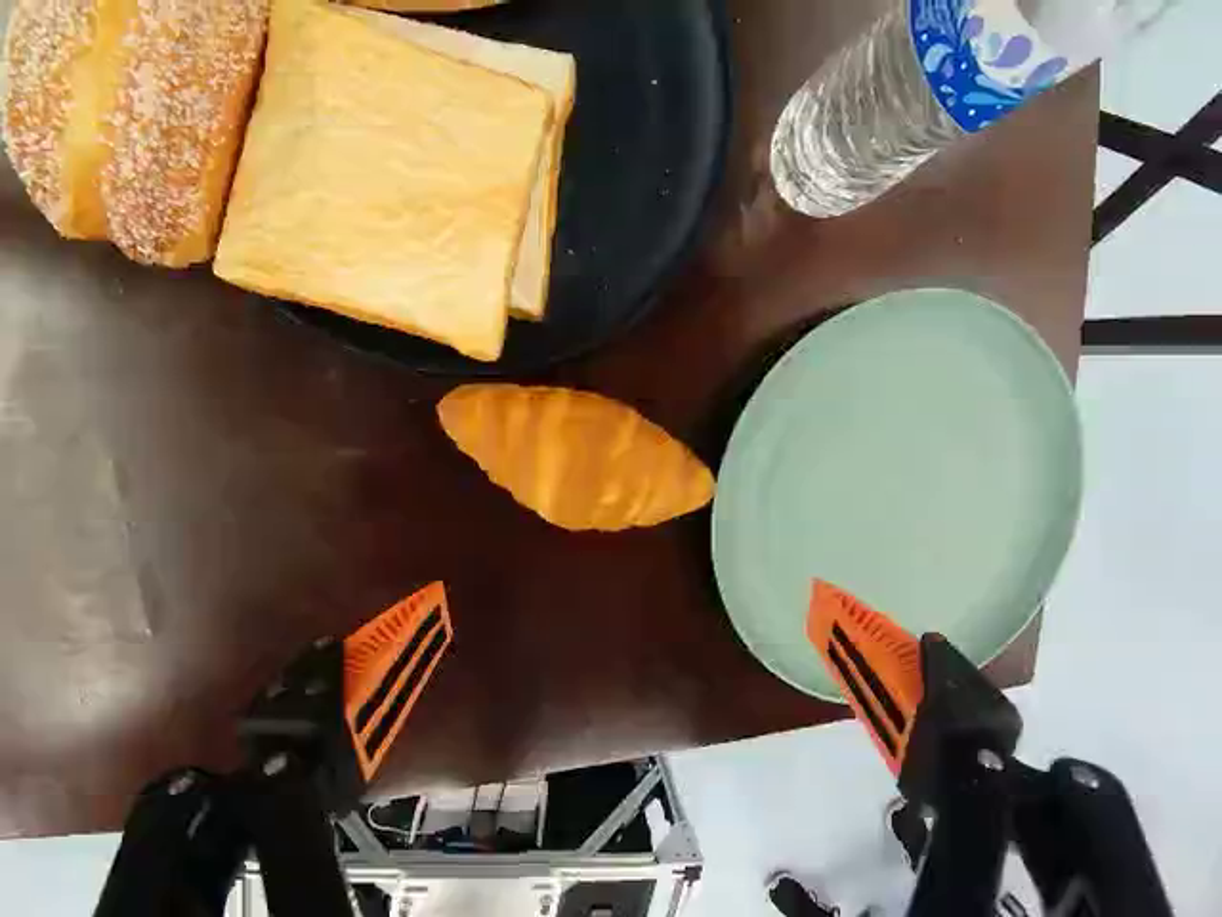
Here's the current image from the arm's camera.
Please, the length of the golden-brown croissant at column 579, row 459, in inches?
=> I'd guess 4.6 in.
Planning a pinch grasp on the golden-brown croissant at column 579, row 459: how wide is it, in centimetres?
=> Maybe 6.4 cm.
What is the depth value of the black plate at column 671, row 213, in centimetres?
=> Close to 22.4 cm.
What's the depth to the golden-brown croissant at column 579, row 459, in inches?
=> It's roughly 8.1 in from the lens.
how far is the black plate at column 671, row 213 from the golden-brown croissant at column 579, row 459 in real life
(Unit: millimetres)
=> That's roughly 132 mm.
